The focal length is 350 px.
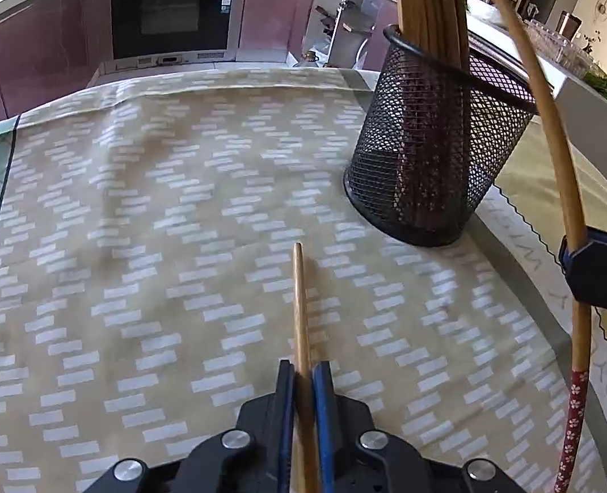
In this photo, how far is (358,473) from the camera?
2.60 inches

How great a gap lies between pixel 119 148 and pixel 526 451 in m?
0.27

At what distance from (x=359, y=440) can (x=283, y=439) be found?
0.063ft

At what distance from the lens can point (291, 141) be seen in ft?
0.73

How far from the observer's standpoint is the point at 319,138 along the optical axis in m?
0.23

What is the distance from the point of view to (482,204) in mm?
221

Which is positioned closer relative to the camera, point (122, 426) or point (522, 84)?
point (122, 426)

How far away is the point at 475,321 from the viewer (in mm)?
154

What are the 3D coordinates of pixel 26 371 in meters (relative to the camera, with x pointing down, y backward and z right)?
(0.045, -0.098, -0.109)

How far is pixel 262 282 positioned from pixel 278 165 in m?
0.08

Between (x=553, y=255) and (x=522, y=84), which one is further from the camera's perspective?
(x=553, y=255)

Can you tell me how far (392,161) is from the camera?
6.37 inches

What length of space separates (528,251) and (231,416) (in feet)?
0.68

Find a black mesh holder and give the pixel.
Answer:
(437, 144)

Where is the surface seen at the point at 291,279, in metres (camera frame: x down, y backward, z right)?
(0.014, -0.151, -0.005)

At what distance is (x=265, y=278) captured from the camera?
14.9 cm

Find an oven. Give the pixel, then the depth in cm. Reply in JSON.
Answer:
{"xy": [173, 8], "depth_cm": 163.8}

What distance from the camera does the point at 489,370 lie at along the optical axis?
5.41 inches

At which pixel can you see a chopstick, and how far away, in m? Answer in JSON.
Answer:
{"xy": [303, 314], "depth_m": 0.135}

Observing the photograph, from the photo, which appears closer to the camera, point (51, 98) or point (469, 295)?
point (469, 295)
